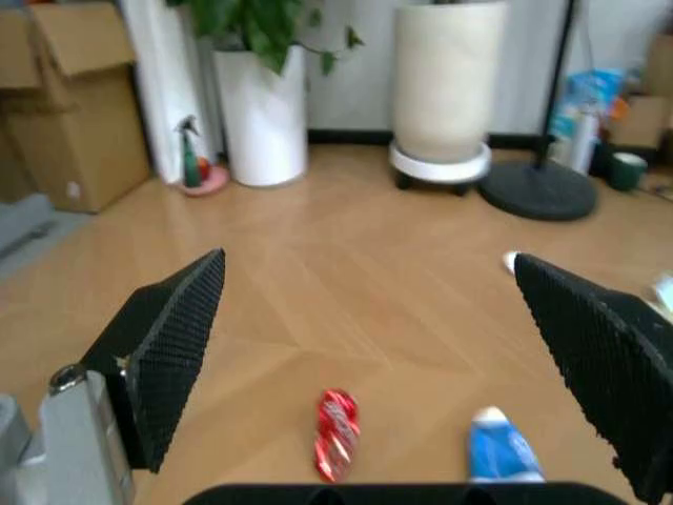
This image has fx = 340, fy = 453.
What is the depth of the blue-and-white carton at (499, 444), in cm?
53.2
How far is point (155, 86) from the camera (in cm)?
139.9
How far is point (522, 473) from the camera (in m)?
0.52
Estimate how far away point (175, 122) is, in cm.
145.1
